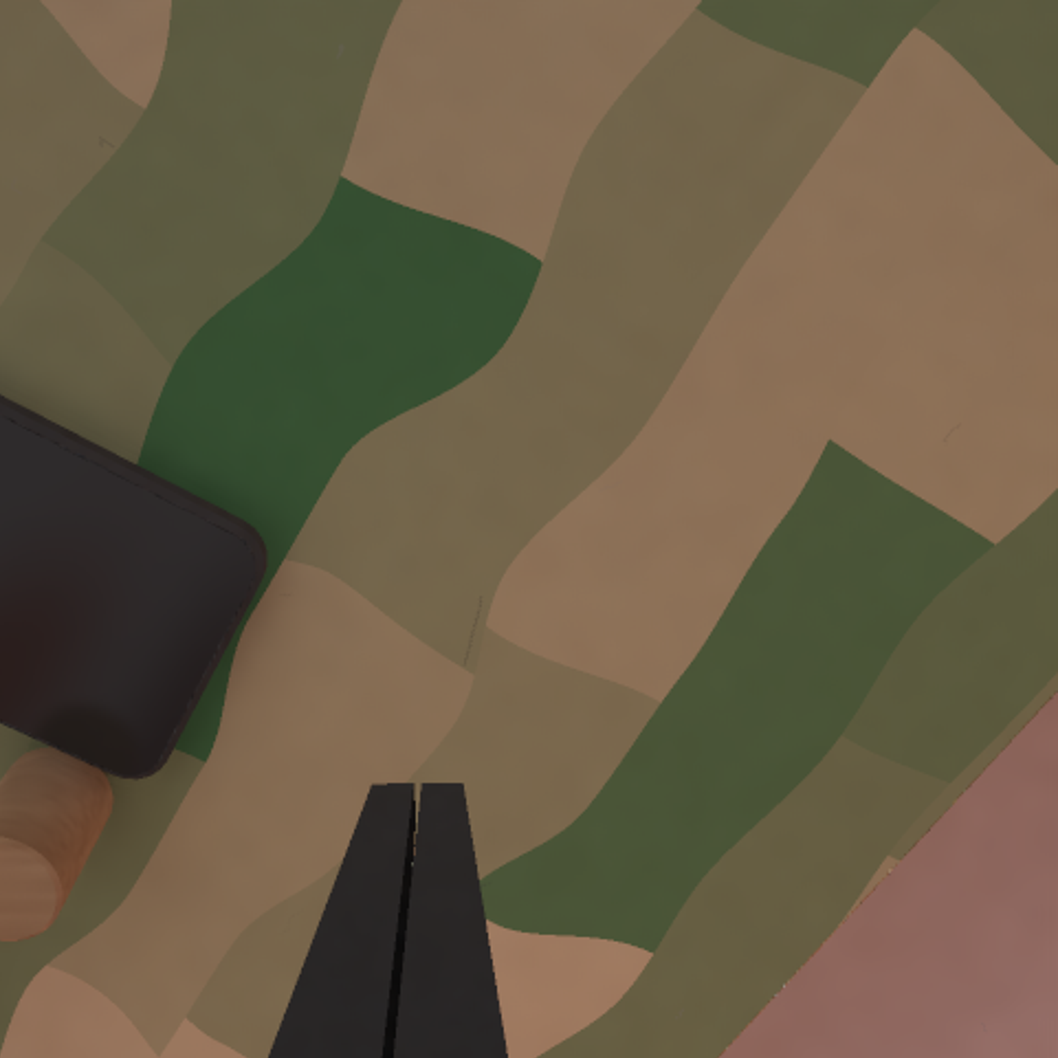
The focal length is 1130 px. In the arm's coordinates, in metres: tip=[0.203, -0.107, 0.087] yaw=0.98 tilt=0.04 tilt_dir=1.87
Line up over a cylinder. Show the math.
Cylinder: pixel (25, 845)
Where the gripper would land: (428, 557)
Error right in the picture ~ -0.089 m
Error up in the picture ~ -0.049 m
Picture right, in the arm's axes = (cos(yaw), sin(yaw)) = (cos(0.98), sin(0.98)) = (0.557, 0.830)
Picture up, in the arm's axes = (-sin(yaw), cos(yaw)) = (-0.830, 0.557)
Move = error right * picture right + error up * picture up = -0.089 * (0.557, 0.830) + (-0.049) * (-0.830, 0.557) = (-0.009, -0.101) m
Target = tip + move = (0.203, -0.107) + (-0.009, -0.101) = (0.194, -0.208) m
Distance to move = sqrt((-0.009)**2 + (-0.101)**2) = 0.101 m
Already lined up (within 0.02 m)? 0.101 >= 0.02, so no
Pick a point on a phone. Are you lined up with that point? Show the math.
Phone: pixel (20, 559)
Where the gripper would land: (428, 557)
Error right in the picture ~ -0.093 m
Error up in the picture ~ 0.005 m
Picture right, in the arm's axes = (cos(yaw), sin(yaw)) = (cos(0.98), sin(0.98)) = (0.557, 0.830)
Picture up, in the arm's axes = (-sin(yaw), cos(yaw)) = (-0.830, 0.557)
Move = error right * picture right + error up * picture up = -0.093 * (0.557, 0.830) + 0.005 * (-0.830, 0.557) = (-0.056, -0.074) m
Target = tip + move = (0.203, -0.107) + (-0.056, -0.074) = (0.147, -0.181) m
Distance to move = sqrt((-0.056)**2 + (-0.074)**2) = 0.093 m
Lined up (within 0.02 m)? 0.093 >= 0.02, so no
